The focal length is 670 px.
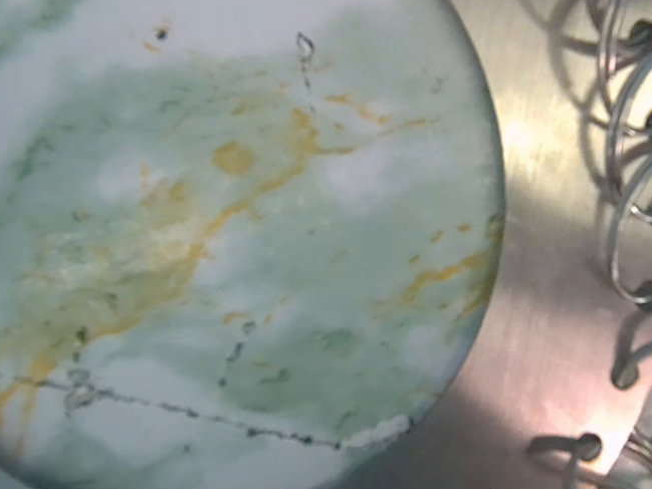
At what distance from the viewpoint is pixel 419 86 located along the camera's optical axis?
0.304 feet

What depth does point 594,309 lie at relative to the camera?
0.305ft

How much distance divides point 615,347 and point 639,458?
0.058 feet

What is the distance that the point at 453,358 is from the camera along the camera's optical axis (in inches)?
3.82

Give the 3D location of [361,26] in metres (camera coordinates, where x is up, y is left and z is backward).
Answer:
(0.028, -0.006, -0.092)

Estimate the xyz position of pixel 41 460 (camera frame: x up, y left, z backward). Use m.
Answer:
(-0.029, 0.039, -0.105)

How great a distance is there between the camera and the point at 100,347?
102 millimetres

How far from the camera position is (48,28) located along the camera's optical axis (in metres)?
0.097

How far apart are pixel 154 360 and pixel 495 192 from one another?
0.053m

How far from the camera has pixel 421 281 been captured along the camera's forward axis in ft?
0.315

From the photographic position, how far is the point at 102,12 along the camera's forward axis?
9.6 cm

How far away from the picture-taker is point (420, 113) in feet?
0.306

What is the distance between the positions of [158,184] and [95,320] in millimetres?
20

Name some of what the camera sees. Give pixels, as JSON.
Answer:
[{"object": "flat grey metal key ring", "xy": [547, 309]}]

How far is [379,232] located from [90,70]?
43 millimetres
